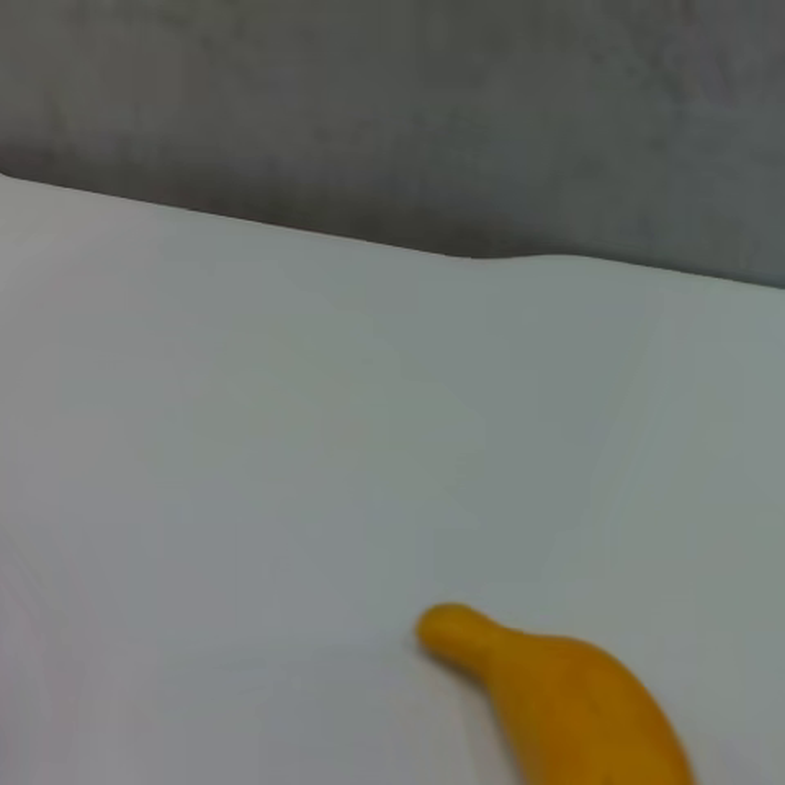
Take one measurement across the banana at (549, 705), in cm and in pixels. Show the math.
Real size: about 3.6 cm
Endpoints: (508, 737), (613, 656)
Size in the image = sqrt((613 - 508)^2 + (737 - 656)^2) = 133 px
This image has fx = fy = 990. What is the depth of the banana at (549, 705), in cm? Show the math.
Distance from the camera = focal length * real size / size in the image = 990 * 3.6 / 133 = 26.8 cm
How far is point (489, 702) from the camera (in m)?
0.292
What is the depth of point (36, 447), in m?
0.404
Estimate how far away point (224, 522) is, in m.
0.361
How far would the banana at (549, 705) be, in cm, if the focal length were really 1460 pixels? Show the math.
Distance from the camera = focal length * real size / size in the image = 1460 * 3.6 / 133 = 39.5 cm
